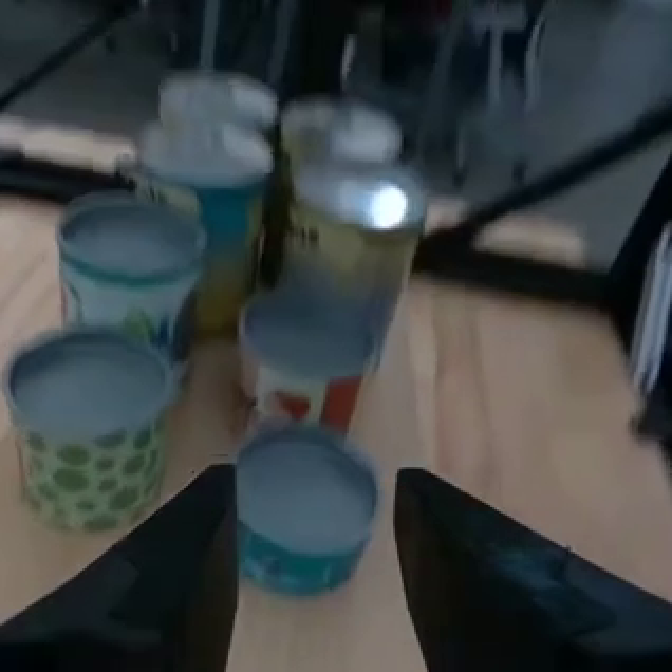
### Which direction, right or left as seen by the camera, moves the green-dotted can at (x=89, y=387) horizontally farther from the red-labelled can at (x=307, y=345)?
Left.

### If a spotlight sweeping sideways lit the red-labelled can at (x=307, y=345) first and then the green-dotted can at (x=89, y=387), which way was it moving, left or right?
Left.

